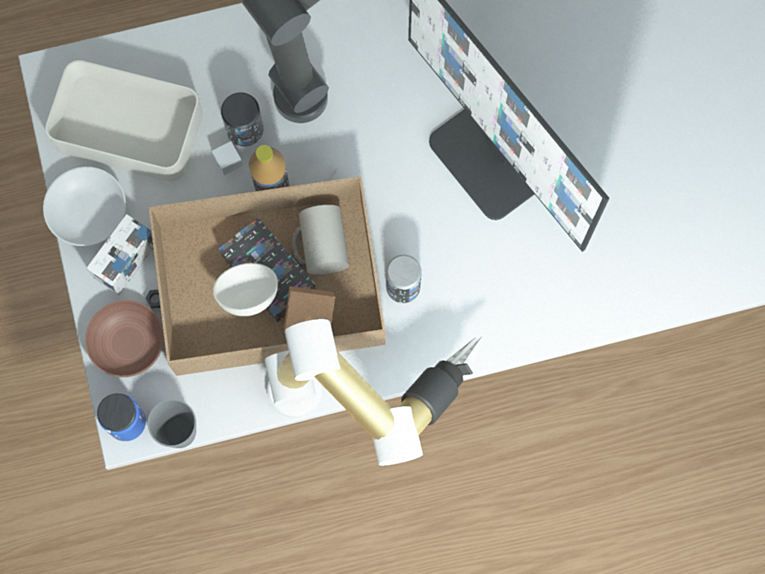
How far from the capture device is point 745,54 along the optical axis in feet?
10.18

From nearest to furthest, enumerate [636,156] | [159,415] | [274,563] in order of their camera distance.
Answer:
[159,415]
[636,156]
[274,563]

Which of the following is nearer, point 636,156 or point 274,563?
point 636,156

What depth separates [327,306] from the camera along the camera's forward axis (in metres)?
2.87

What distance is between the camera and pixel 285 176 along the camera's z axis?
2.93 meters

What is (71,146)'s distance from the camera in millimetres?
2986

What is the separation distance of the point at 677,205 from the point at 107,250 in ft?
3.60

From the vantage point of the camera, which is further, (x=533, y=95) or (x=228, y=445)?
(x=228, y=445)

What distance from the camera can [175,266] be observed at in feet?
9.84

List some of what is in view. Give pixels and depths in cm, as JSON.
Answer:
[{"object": "bottle", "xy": [268, 169], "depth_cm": 286.3}, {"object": "nut", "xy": [149, 297], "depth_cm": 297.1}]

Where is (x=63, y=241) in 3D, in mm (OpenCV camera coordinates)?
(-609, -88, 2978)

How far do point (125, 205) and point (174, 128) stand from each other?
0.19 metres

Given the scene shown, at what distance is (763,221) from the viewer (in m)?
3.02

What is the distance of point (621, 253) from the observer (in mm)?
3004

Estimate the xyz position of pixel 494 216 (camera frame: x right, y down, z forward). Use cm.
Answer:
(21.6, -13.6, 301.3)

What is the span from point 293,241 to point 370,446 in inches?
30.94

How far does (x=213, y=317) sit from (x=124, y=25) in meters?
1.19

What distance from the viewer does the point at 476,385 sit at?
3.65 meters
